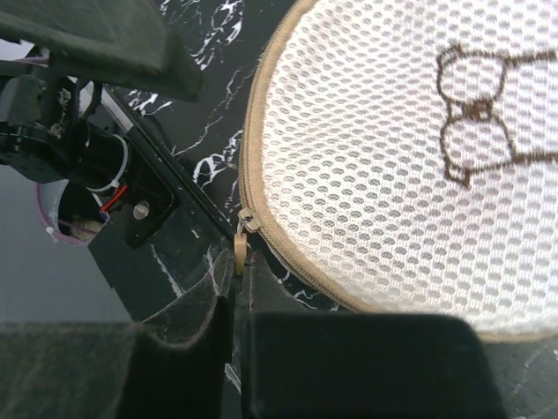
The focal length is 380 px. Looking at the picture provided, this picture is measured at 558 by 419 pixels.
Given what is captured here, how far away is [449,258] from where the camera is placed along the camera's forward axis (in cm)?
13.1

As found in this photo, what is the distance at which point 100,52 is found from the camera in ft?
0.331

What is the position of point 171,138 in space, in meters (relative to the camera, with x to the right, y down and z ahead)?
(-0.111, -0.074, 0.390)

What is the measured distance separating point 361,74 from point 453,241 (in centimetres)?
7.2

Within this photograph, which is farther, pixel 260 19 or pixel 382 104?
pixel 260 19

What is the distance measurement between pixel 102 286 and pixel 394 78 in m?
0.340

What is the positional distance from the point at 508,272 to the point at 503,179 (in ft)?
0.103

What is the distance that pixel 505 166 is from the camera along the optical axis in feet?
0.439

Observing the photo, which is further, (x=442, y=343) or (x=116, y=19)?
(x=116, y=19)

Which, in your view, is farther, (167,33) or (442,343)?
(167,33)

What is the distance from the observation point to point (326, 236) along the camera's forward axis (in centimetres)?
13.6

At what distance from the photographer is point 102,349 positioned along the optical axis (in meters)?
0.031

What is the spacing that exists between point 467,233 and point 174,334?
0.106m

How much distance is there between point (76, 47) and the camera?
0.099m

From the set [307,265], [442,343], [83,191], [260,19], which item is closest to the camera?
[442,343]

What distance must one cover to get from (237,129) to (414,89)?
0.755 ft

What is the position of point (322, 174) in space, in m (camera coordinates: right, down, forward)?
(0.016, -0.013, 0.142)

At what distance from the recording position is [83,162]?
0.345 m

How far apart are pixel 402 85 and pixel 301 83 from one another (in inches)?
1.52

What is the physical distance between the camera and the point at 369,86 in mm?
151

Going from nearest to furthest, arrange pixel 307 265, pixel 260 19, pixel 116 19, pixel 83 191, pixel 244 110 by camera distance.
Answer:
1. pixel 116 19
2. pixel 307 265
3. pixel 244 110
4. pixel 260 19
5. pixel 83 191

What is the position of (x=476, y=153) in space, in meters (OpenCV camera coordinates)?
(0.069, -0.019, 0.137)

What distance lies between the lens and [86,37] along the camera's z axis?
9.9 cm
